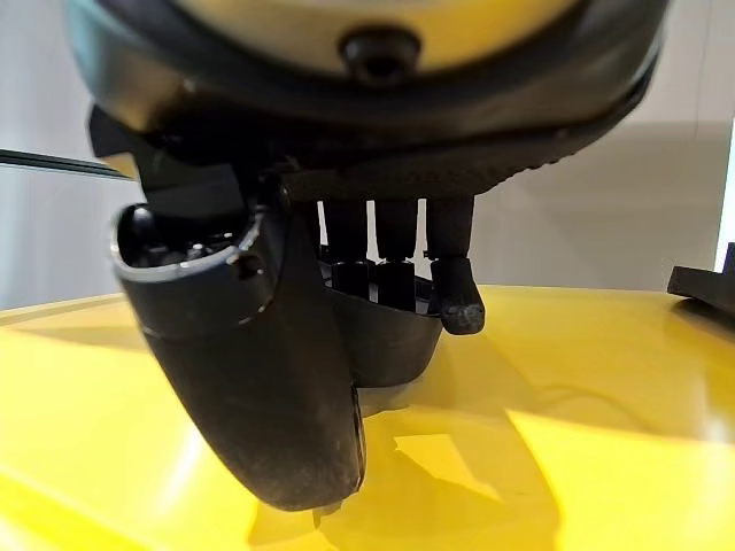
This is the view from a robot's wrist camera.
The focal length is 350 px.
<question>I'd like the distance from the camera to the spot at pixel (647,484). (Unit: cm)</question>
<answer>Roughly 10.1 cm.</answer>
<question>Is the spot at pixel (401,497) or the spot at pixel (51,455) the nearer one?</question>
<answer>The spot at pixel (401,497).</answer>
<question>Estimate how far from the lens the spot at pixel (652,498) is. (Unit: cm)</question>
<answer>Roughly 9.7 cm.</answer>
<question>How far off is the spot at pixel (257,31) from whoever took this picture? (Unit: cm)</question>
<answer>Roughly 4.1 cm.</answer>
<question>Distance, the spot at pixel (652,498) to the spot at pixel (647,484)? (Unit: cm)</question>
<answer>Roughly 0.5 cm.</answer>
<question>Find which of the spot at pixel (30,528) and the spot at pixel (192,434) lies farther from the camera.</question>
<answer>The spot at pixel (192,434).</answer>
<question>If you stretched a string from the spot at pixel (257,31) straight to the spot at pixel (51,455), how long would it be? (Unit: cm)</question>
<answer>Roughly 16.0 cm.</answer>
